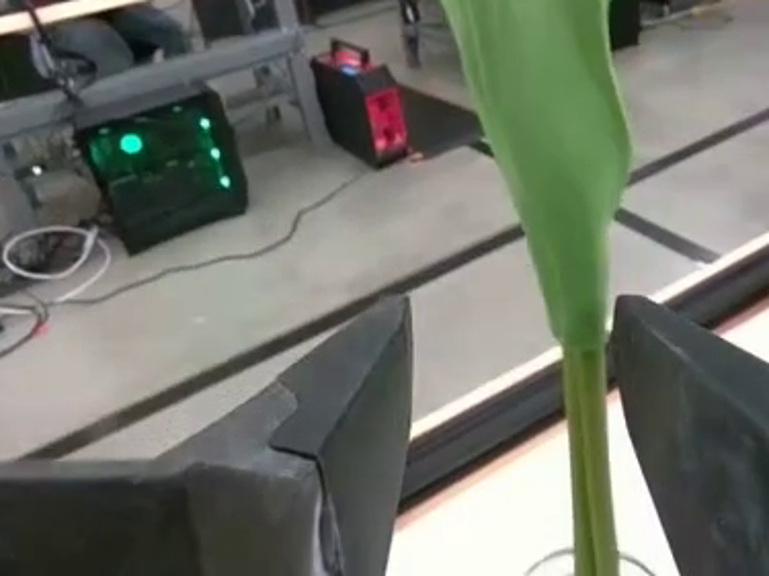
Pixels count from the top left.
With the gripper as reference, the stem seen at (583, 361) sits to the right.
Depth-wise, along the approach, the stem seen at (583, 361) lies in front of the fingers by 0.6 cm.
